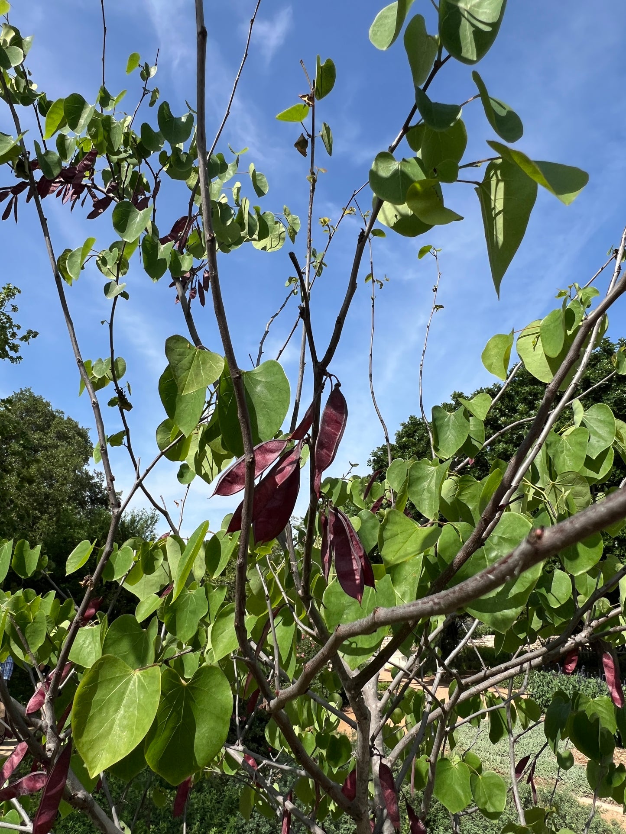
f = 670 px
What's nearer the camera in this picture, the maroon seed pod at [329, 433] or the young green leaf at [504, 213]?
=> the young green leaf
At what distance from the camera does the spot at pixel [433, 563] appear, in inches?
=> 24.9 inches
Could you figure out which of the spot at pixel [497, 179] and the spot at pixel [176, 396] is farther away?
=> the spot at pixel [176, 396]
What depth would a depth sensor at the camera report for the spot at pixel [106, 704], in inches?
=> 19.0 inches
